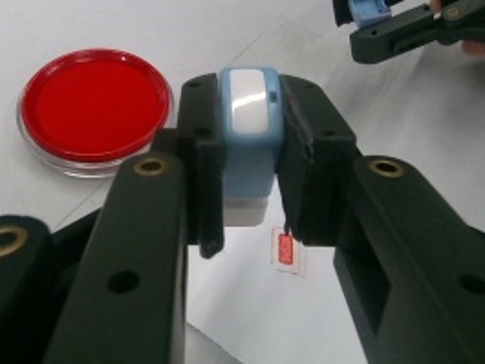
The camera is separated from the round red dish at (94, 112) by 20.4 cm.
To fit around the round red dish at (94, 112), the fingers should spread 7.5 cm.
